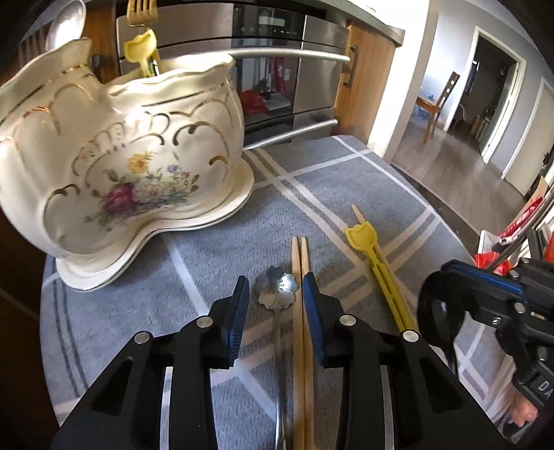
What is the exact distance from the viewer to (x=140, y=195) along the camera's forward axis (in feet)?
0.332

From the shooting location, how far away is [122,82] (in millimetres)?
82

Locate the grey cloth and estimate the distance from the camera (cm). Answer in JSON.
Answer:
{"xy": [346, 179], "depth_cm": 21.9}

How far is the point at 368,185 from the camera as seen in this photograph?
0.218 m

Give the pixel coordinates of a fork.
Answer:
[141,14]

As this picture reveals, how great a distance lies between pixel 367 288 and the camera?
0.471 ft

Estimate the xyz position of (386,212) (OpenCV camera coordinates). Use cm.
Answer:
(11.0, -1.6, 19.4)

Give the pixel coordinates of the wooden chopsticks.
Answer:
(300, 311)

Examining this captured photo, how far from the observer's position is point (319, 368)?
0.353 feet

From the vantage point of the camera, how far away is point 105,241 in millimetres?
99

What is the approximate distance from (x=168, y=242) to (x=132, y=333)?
76mm

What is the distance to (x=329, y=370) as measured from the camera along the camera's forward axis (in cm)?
10.7

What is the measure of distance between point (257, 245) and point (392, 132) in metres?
1.059

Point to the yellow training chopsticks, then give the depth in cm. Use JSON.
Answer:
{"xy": [377, 267], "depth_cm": 15.1}

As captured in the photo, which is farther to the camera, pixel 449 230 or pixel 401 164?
pixel 401 164

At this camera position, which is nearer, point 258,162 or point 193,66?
point 193,66

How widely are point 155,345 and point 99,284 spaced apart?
8.1 centimetres

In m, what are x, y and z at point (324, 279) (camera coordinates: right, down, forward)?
(0.034, 0.036, 0.147)

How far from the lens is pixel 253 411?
8.8 cm

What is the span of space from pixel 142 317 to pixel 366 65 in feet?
2.953

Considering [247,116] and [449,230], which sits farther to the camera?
[247,116]
